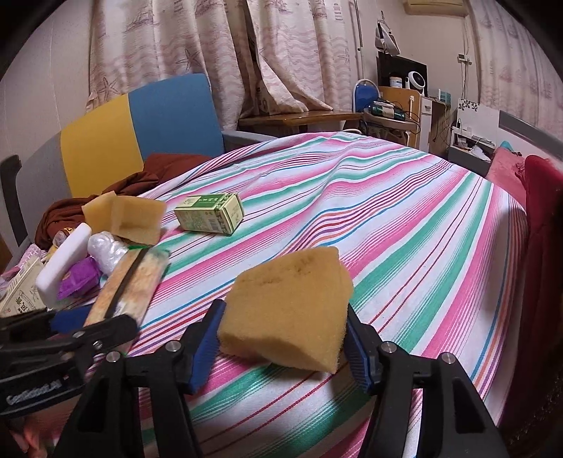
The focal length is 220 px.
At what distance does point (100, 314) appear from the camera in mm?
110

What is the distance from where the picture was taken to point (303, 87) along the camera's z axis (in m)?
0.974

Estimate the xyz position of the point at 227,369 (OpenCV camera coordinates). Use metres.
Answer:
(-0.029, 0.067, 0.103)

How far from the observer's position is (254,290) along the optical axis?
11.1 centimetres

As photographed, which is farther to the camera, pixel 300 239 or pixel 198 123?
pixel 198 123

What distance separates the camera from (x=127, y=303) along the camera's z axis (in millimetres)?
127

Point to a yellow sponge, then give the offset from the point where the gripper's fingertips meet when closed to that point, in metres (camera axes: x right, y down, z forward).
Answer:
(287,307), offset (0.002, -0.010, -0.037)

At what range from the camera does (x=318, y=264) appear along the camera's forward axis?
10.5 centimetres

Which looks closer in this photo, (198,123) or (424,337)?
(424,337)

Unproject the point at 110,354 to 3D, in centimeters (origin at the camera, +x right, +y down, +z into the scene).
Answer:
(-6.8, 4.3, 5.8)

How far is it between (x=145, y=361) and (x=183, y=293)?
9.4cm

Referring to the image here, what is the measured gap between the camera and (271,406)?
86 mm

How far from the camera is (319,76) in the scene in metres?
1.053

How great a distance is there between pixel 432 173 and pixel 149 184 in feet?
1.745

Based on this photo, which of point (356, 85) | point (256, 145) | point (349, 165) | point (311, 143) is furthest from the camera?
point (356, 85)

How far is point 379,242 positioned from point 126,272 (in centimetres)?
21.7

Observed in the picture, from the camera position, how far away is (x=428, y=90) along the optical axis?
148.2 centimetres

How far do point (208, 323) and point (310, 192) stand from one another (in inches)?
8.33
